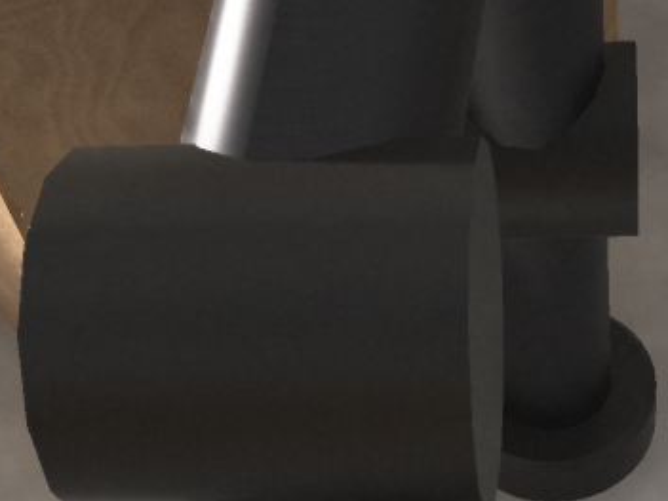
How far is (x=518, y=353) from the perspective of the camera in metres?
0.66

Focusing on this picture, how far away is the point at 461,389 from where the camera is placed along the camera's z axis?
26.5cm

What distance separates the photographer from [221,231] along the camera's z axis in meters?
0.28

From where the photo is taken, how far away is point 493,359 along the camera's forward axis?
312 mm
